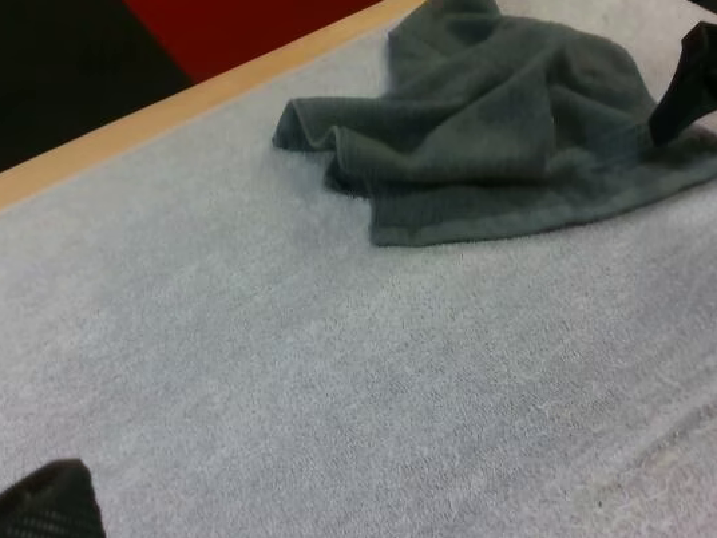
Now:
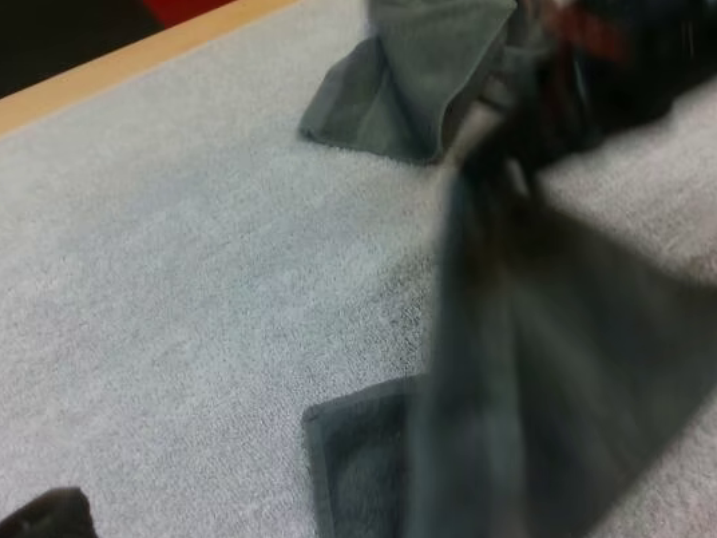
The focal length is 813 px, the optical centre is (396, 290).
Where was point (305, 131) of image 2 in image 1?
[329, 183]
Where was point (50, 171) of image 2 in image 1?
[84, 227]
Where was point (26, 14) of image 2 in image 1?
[57, 70]
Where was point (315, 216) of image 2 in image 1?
[339, 266]
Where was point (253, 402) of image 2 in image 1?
[282, 452]
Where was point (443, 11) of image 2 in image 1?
[461, 63]
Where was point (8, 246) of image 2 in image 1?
[44, 302]
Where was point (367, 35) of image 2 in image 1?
[387, 87]
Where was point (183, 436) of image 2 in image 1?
[215, 488]
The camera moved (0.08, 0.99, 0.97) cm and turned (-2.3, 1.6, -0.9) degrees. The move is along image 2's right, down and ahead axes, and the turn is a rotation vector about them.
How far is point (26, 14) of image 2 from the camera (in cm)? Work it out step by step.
Match in image 1: (57, 70)
Lens distortion: small
Without the rotation = (57, 70) rotated by (2.3, -1.6, 0.9) degrees = (30, 26)
Shift in y = 26 - 14 = 12 px
Pixels from centre = 26 - 290 = -264 px
Depth = (focal length · move down - pixels from centre · move ahead) / shift = (813 · 0.99 - (-264) · 0.97) / 12 = (804.87 - (-256.08)) / 12 = 1060.95 / 12 = 88.4 cm
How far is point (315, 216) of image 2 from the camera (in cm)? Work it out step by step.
Match in image 1: (339, 266)
Lens distortion: small
Without the rotation = (339, 266) rotated by (2.3, -1.6, 0.9) degrees = (317, 232)
Shift in y = 232 - 216 = 16 px
Pixels from centre = 232 - 290 = -58 px
Depth = (focal length · move down - pixels from centre · move ahead) / shift = (813 · 0.99 - (-58) · 0.97) / 16 = (804.87 - (-56.26)) / 16 = 861.13 / 16 = 53.8 cm
